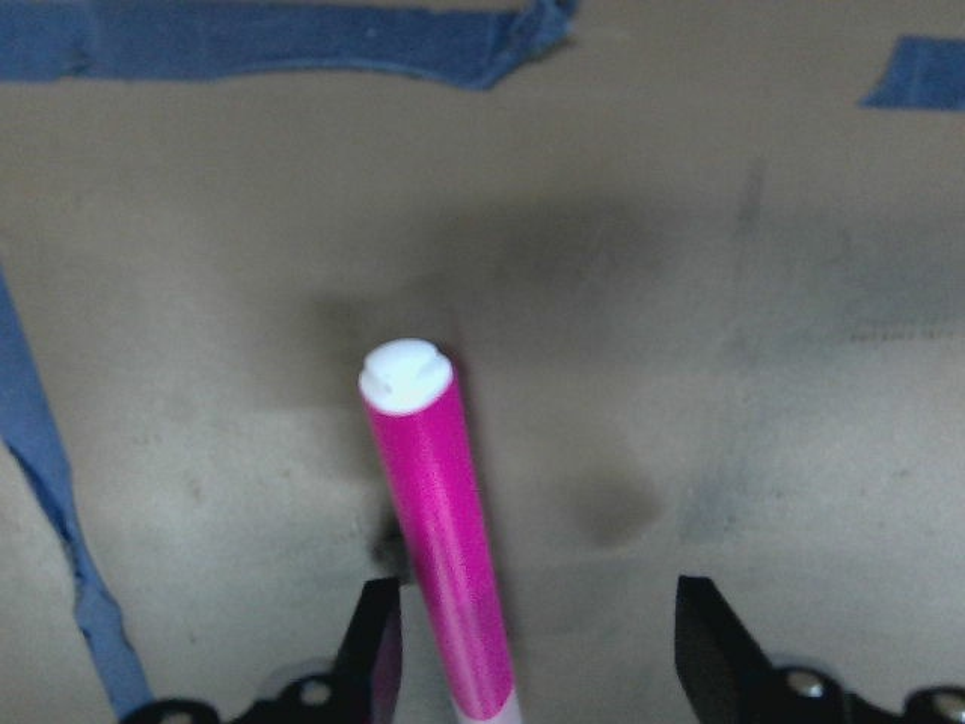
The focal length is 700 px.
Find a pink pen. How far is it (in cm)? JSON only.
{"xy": [407, 380], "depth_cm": 11.0}
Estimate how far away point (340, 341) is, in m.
0.117
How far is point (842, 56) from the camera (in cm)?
10.0
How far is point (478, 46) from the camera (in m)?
0.094
